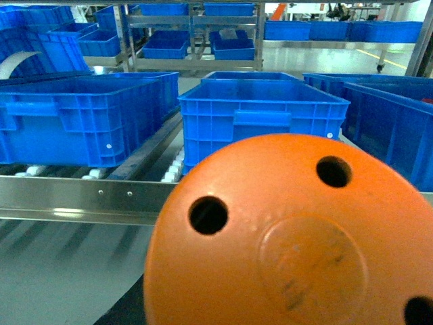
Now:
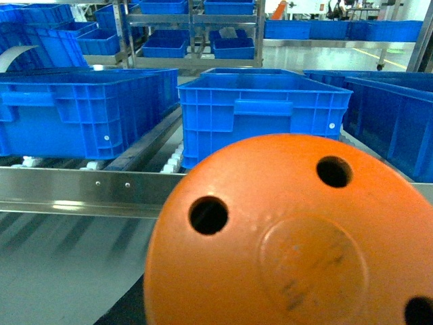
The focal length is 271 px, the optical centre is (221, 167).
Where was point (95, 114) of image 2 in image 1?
[98, 123]
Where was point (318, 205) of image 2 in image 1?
on the gripper
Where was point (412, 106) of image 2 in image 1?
[408, 115]
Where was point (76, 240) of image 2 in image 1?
[78, 243]
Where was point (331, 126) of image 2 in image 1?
[329, 135]
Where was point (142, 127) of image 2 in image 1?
[143, 133]
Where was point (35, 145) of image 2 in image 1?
[39, 153]
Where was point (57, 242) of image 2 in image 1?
[60, 245]
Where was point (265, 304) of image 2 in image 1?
on the gripper
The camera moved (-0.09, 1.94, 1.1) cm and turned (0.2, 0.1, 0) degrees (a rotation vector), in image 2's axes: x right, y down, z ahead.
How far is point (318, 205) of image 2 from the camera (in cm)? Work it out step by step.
Same point in image 1: it moves with the camera, so can't triangulate
Depth by eye ≈ 7.1 cm
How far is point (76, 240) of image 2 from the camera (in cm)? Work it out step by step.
Same point in image 1: (78, 243)
Lens distortion: small
Without the rotation = (78, 243) rotated by (-0.2, -0.1, 0) degrees = (77, 244)
Shift in y = 244 - 240 = 4 px, too small to triangulate
Depth by eye ≈ 85.8 cm
